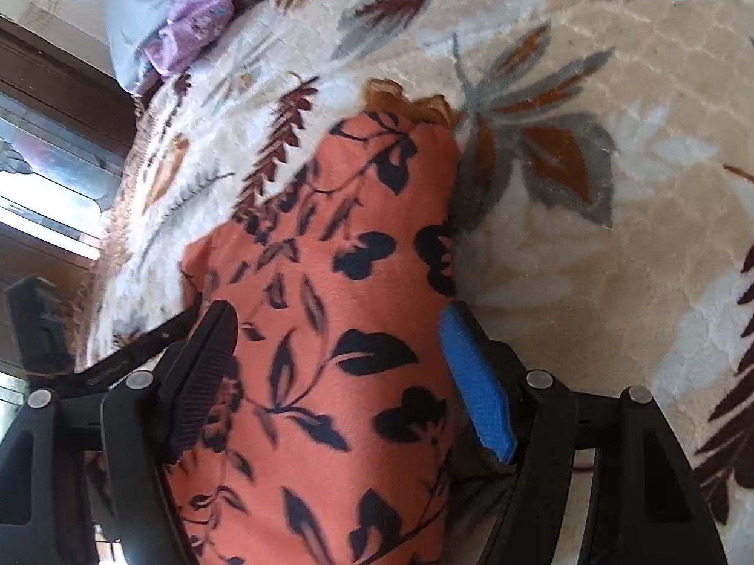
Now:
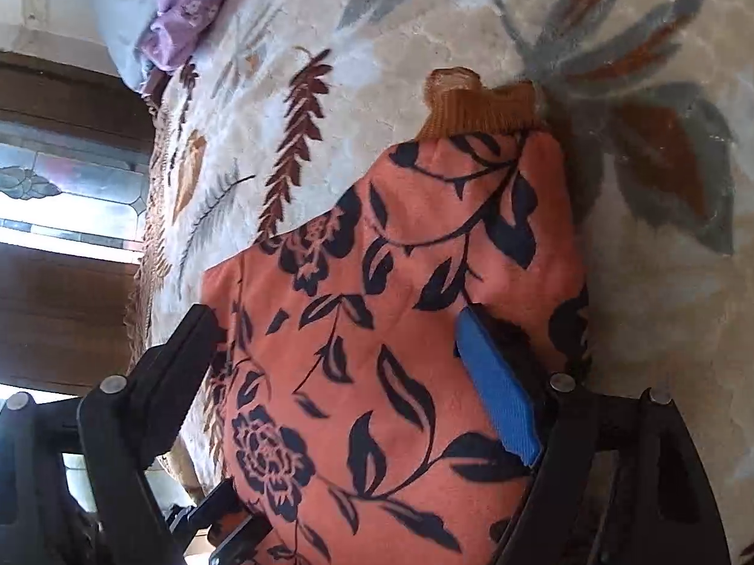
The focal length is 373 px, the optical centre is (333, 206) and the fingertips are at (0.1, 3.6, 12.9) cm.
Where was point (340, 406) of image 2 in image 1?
[273, 329]
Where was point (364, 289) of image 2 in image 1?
[296, 232]
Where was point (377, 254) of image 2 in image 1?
[308, 203]
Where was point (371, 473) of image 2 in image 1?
[284, 385]
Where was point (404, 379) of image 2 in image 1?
[315, 296]
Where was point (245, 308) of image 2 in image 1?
[216, 267]
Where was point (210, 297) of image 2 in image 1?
[189, 264]
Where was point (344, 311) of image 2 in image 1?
[284, 252]
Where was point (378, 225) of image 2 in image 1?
[313, 181]
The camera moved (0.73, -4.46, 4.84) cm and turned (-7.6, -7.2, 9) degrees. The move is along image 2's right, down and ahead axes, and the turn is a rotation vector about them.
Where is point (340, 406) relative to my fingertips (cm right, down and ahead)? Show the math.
Match in image 1: (273, 329)
Lens distortion: too large to triangulate
Depth ~ 13.5 cm
Right of the camera ~ 0.3 cm
Down from the camera ~ 8.1 cm
From the fingertips = (right, down, depth) - fingertips = (0.3, 8.1, 13.5) - (0.1, 3.6, 12.9) = (0.2, 4.5, 0.6) cm
If I closed now, would that point be between the fingertips? no
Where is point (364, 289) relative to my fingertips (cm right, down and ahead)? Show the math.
Match in image 1: (296, 232)
Lens distortion: small
With the camera's turn undone = (296, 232) rotated by (7.6, 7.2, -9) degrees = (344, 184)
Disparity in y = 184 - 289 = -105 px
Pixels from centre = 184 - 206 = -22 px
Depth = (focal length * move down - pixels from centre * move ahead) / disparity = (373 * (-4.46) - (-22) * 4.84) / (-105) = (-1663.58 - (-106.48)) / (-105) = -1557.1 / (-105) = 14.8 cm
Right of the camera = (x - centre x) * depth / focal length = (364 - 333) * 14.8 / 373 = 1.2 cm
Down from the camera = (y - centre y) * depth / focal length = (289 - 206) * 14.8 / 373 = 3.3 cm
From the fingertips = (right, down, depth) - fingertips = (1.2, 3.3, 14.8) - (0.1, 3.6, 12.9) = (1.1, -0.3, 1.9) cm
If I closed now, would that point be between the fingertips? no
